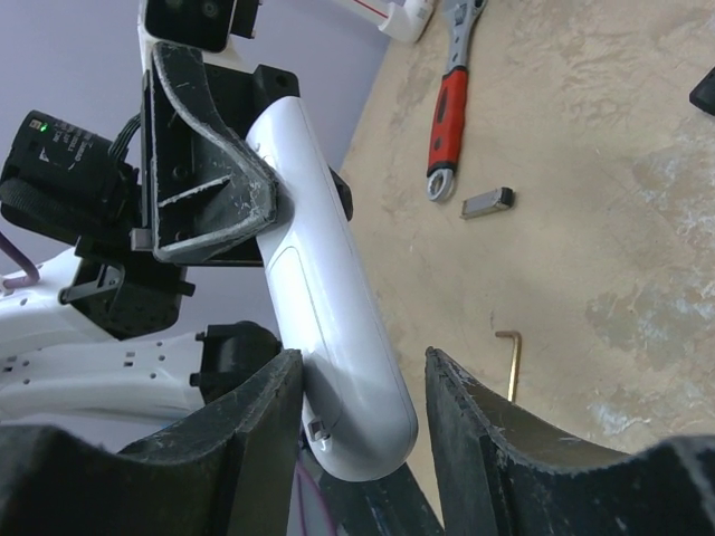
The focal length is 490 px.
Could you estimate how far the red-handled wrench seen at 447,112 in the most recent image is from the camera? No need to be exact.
45 centimeters

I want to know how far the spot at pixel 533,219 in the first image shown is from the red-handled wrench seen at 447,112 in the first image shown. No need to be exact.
17 centimeters

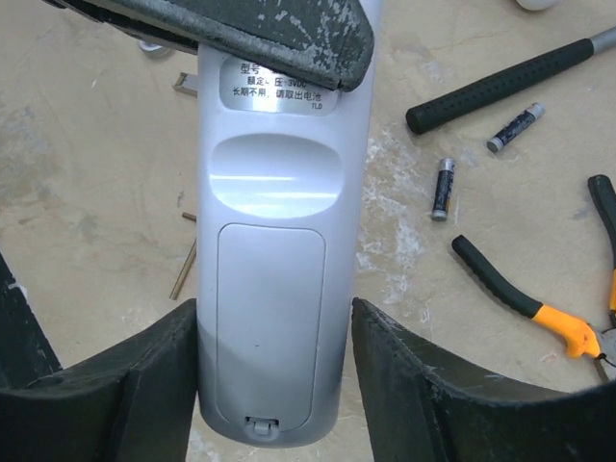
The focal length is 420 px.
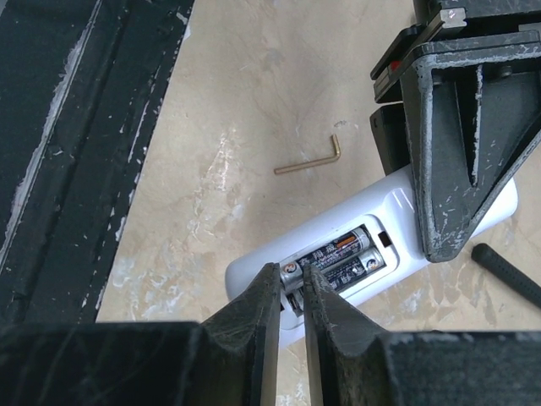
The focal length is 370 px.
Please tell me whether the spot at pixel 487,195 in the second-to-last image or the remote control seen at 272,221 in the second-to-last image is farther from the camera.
the spot at pixel 487,195 in the second-to-last image

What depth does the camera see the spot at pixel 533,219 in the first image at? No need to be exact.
33 centimeters

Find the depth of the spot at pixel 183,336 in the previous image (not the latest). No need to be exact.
11 centimeters

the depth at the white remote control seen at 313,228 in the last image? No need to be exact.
16 centimeters

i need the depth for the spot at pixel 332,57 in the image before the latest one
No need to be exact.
9 centimeters

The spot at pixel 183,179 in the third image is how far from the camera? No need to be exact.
27 centimeters

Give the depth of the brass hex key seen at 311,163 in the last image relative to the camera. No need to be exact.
30 centimeters

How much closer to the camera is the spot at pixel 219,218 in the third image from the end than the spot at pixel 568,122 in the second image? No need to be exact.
9 centimeters

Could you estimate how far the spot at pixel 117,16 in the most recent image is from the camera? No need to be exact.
28 centimeters

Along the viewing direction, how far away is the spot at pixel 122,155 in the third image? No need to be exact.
26 centimeters

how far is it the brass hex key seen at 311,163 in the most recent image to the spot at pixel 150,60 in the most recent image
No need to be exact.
14 centimeters

